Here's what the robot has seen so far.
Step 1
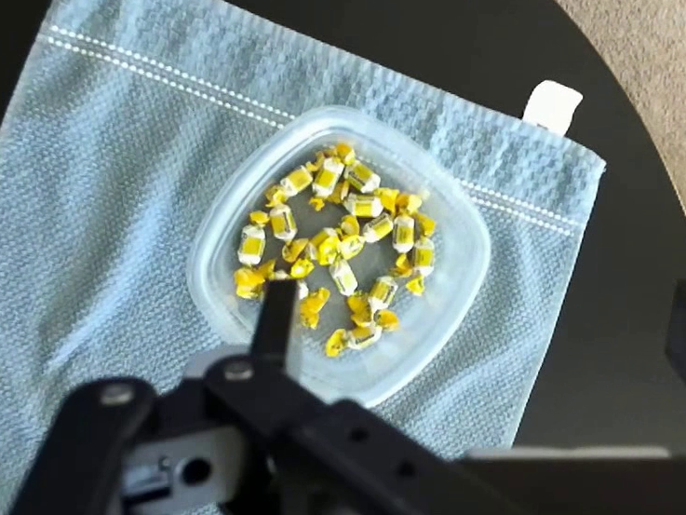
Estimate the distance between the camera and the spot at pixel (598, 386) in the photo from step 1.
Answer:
about 519 millimetres
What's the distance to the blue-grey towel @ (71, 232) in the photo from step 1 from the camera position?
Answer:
about 467 millimetres
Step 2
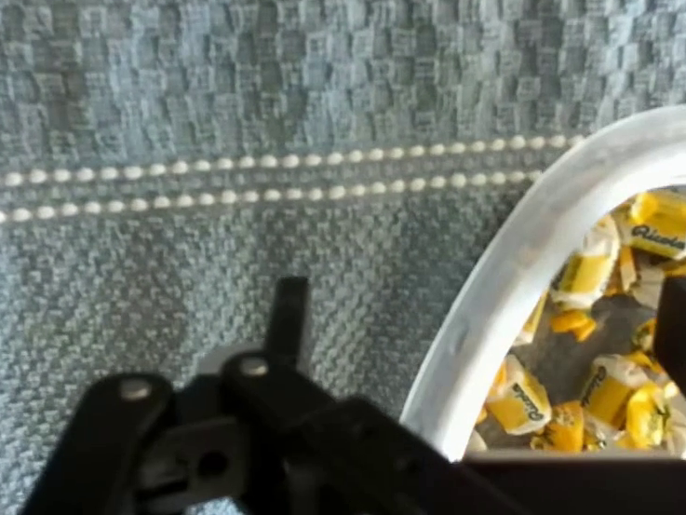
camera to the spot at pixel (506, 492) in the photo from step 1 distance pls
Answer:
about 91 millimetres
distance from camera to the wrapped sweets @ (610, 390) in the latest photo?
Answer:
about 191 millimetres
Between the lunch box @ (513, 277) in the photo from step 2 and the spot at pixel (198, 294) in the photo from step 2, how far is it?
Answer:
about 80 millimetres
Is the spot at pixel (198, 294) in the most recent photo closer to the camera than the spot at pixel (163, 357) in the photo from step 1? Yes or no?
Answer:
yes
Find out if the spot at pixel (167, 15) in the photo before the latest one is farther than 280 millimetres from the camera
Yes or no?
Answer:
yes
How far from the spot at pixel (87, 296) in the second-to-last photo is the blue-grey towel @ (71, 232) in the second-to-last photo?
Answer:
about 45 millimetres
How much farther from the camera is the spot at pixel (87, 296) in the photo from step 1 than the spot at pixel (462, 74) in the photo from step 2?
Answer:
296 millimetres
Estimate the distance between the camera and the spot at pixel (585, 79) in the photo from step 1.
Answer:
about 505 millimetres
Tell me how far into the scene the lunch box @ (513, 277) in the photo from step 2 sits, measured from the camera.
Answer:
about 166 millimetres
